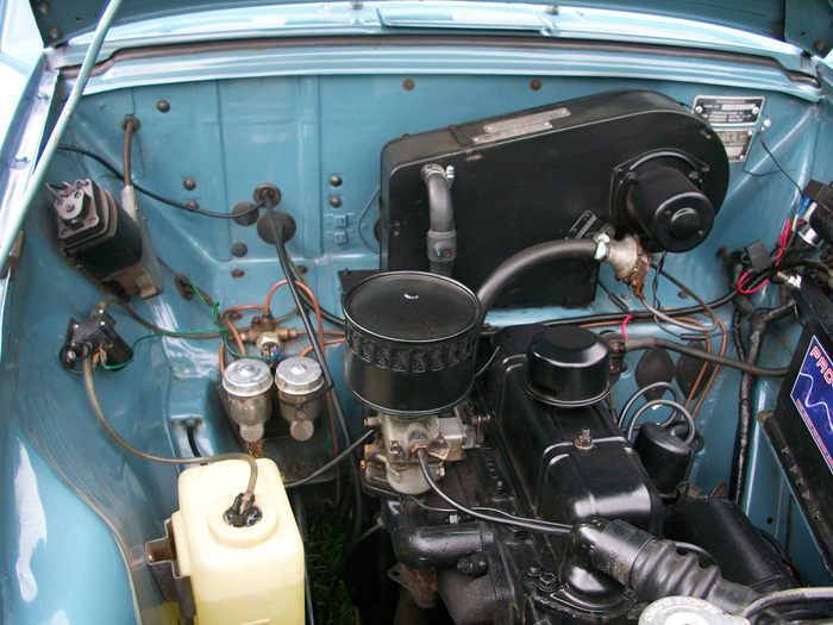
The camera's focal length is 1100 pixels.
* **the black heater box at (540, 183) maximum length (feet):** 1.5
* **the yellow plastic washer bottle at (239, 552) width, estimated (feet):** 0.4
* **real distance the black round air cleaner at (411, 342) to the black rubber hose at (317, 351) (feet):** 0.9
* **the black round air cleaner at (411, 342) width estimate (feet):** 0.5
